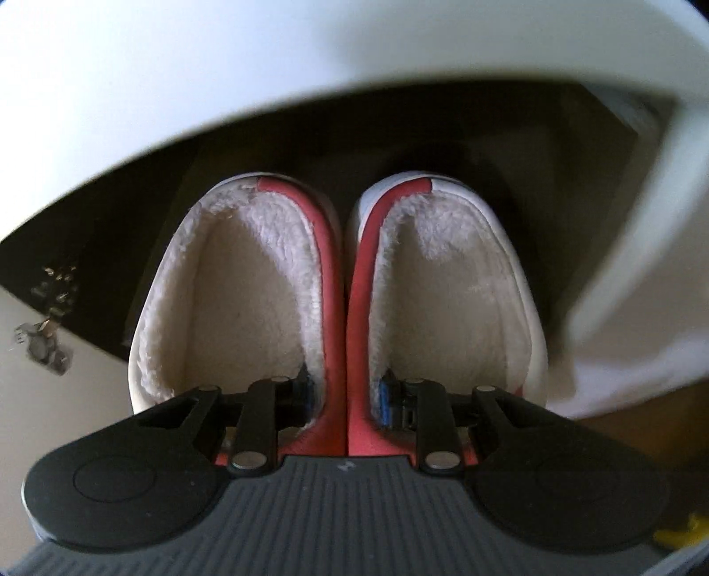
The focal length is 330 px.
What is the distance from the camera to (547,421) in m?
0.068

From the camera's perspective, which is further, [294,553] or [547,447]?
[547,447]

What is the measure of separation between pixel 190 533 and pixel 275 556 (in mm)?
15

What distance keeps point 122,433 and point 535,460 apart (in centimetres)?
9.2

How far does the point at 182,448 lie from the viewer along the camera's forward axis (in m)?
0.058

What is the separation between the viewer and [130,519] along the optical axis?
1.42 inches

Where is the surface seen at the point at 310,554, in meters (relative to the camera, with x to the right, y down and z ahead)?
(-0.007, 0.038, 0.037)

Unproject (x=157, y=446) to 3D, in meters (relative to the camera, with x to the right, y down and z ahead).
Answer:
(-0.043, 0.033, 0.057)

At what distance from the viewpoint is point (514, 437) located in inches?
2.49

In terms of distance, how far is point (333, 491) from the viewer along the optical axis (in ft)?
0.171

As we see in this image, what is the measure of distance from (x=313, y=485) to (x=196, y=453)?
26mm

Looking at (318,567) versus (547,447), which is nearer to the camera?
(318,567)

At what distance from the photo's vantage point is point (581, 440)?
0.187ft

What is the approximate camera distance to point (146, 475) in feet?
0.158

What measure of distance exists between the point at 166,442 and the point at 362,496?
0.144ft

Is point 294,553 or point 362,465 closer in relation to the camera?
point 294,553

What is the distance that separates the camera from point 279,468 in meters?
0.057

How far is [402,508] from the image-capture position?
0.047 m

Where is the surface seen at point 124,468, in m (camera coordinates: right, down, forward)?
(-0.047, 0.036, 0.048)

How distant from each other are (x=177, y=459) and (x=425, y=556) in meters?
0.051
